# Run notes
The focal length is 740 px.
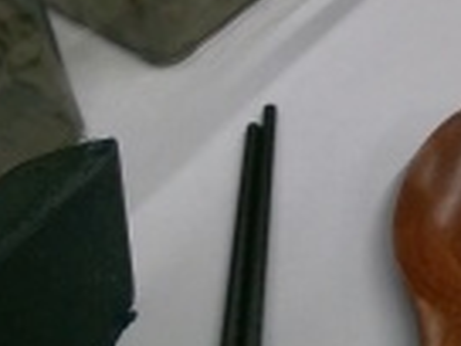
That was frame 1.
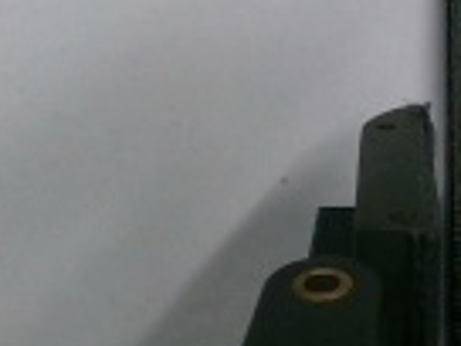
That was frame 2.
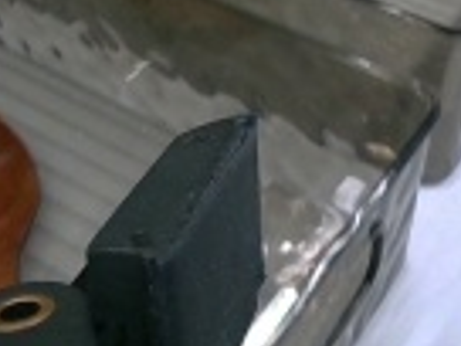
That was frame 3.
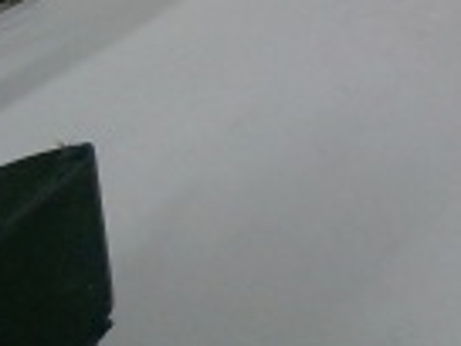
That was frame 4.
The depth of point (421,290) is 6.0 inches.
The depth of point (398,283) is 6.1 inches.
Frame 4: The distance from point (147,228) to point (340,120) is 2.1 inches.
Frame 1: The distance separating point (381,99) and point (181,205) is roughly 2.8 inches.
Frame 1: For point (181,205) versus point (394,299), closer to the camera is point (394,299).
